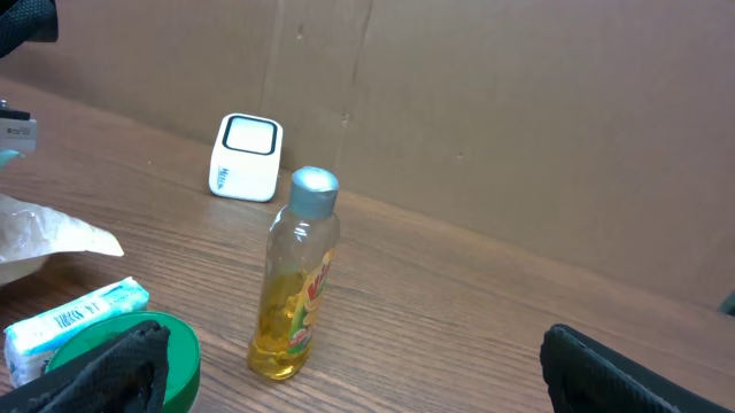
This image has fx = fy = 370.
To bring the bottle at (304, 228) into the middle of the view after focusing on the green-lidded jar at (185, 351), should I tell the operator to pan left or right?
right
To widen the gap between the silver cap at (315, 184) and the green-lidded jar by moving only the silver cap at (315, 184), should it be shoved right or left in the image?
right
Starting a slow upward pan at the bottom of the picture, which would a viewer see before the other: the green-lidded jar or the bottle at (304, 228)?
the green-lidded jar
If you convert top-origin pixel y to y-up coordinates using y' = height - y, which has the larger y', the green-lidded jar or the silver cap at (315, 184)?
the silver cap
